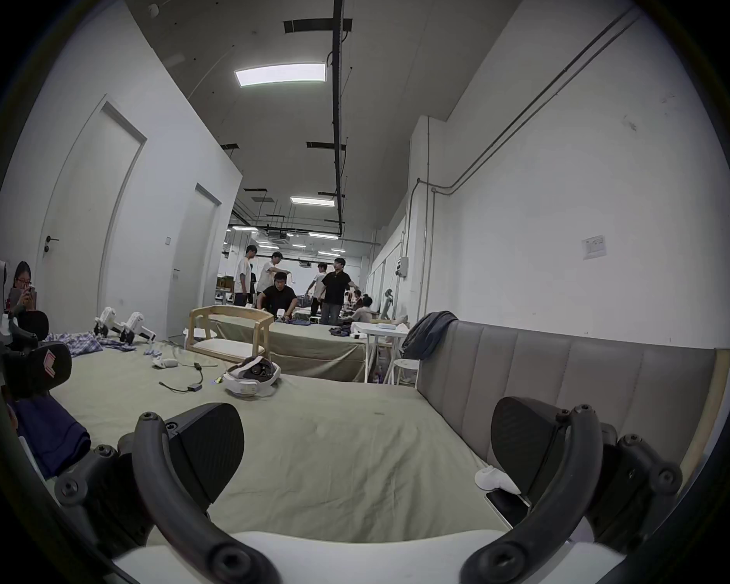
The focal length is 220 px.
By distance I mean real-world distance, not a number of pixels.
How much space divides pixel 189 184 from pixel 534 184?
4302 millimetres

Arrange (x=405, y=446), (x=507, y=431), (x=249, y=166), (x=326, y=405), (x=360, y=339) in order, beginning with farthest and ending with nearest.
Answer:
1. (x=249, y=166)
2. (x=360, y=339)
3. (x=326, y=405)
4. (x=405, y=446)
5. (x=507, y=431)

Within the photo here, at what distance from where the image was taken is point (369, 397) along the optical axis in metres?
0.892

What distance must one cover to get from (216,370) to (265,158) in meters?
7.072

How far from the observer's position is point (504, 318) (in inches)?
84.16

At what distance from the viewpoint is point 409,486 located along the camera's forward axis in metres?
0.363

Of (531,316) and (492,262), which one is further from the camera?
(492,262)

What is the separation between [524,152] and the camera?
1753mm

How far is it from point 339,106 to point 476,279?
344.3cm

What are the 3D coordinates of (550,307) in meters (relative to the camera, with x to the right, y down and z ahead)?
(1.622, 0.133, 1.479)

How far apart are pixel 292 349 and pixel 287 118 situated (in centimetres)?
537.5

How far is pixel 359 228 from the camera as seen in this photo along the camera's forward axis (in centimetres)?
793.4

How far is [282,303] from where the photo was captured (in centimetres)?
335.4

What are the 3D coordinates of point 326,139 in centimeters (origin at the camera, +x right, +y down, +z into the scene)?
(-104.7, -410.6, 497.8)

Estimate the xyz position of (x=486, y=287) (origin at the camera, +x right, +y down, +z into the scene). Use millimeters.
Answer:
(1569, -55, 2582)

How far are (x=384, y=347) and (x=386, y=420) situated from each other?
1731mm

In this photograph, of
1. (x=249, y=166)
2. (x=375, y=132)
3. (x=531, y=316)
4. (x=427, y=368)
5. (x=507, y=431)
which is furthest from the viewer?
(x=249, y=166)

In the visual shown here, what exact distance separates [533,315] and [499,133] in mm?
2471

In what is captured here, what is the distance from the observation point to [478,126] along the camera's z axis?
2.669 metres

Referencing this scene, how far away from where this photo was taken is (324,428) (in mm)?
590

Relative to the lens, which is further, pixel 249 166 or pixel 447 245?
pixel 249 166

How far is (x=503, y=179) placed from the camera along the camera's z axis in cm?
223.2

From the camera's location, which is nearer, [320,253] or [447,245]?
[447,245]
